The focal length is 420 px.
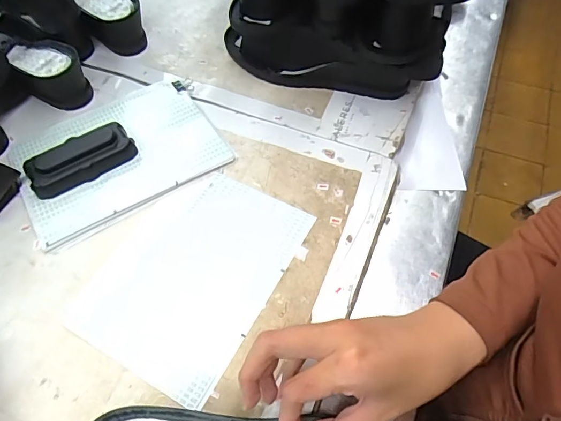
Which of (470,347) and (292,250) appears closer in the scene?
(470,347)

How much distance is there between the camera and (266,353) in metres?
0.271

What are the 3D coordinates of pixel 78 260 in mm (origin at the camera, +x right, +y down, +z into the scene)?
(-193, 48, 399)

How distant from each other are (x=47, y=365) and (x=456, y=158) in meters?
0.461

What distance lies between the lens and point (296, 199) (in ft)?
1.416

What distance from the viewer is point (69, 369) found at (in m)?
0.346

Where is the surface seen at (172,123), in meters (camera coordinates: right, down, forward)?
(-0.127, -0.102, 0.489)

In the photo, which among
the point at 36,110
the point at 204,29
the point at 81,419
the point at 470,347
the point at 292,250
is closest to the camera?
the point at 470,347

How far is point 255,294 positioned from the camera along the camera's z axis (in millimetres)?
379

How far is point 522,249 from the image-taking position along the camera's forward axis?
32.8 centimetres

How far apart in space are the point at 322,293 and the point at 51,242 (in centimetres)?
26.5

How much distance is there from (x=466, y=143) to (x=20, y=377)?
510 millimetres

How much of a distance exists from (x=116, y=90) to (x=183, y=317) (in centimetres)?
31.4

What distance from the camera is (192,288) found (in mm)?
385

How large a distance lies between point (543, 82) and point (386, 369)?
1782mm

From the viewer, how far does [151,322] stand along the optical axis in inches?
14.52

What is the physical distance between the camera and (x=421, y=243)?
1.402 feet

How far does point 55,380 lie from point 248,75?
39.4cm

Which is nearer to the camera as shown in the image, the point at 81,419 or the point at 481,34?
the point at 81,419

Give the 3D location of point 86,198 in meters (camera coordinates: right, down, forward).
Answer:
(-0.199, -0.012, 0.428)

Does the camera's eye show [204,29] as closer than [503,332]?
No

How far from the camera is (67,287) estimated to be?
0.385 meters

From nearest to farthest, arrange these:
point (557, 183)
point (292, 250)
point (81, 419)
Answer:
point (81, 419)
point (292, 250)
point (557, 183)
